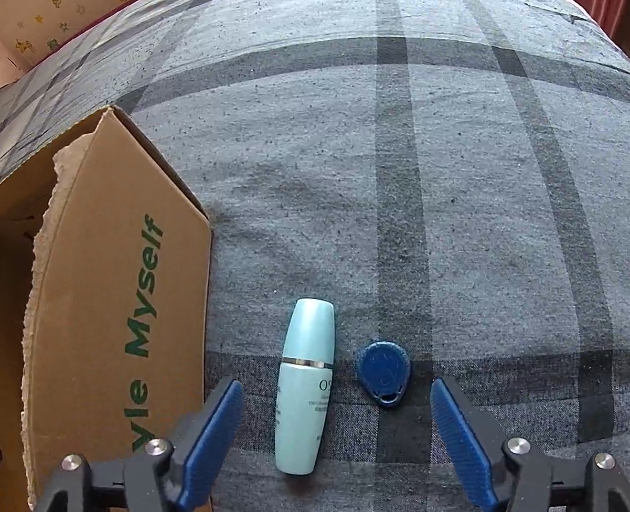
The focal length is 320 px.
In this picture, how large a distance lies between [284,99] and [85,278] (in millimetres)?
210

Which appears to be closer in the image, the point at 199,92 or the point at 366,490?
the point at 366,490

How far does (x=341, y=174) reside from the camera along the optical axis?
201 mm

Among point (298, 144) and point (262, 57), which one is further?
point (262, 57)

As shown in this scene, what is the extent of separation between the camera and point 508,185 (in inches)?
6.96

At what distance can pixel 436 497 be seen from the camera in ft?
0.387

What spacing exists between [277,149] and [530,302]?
0.189 metres

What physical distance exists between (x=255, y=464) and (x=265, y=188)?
0.167m

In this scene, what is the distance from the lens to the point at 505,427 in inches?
4.83

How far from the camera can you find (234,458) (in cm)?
14.6

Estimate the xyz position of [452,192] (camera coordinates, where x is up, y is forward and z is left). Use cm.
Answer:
(4.0, 18.2, -8.3)

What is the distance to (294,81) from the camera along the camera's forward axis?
0.254 metres

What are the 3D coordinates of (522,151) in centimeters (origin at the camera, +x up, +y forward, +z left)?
(7.8, 18.5, -14.2)

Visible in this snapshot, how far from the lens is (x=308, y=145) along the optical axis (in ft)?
0.712

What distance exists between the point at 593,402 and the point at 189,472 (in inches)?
7.64

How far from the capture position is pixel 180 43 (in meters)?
0.349

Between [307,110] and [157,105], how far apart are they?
0.582 feet

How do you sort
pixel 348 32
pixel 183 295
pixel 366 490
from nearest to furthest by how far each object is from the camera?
pixel 366 490 < pixel 183 295 < pixel 348 32

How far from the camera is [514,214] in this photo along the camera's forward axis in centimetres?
16.8

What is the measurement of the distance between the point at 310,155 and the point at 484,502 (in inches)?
8.22

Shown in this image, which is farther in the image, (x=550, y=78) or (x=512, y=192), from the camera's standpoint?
(x=550, y=78)

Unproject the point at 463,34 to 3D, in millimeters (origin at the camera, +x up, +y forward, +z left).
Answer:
(240, 254, -146)

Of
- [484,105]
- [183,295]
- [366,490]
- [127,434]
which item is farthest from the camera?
[484,105]
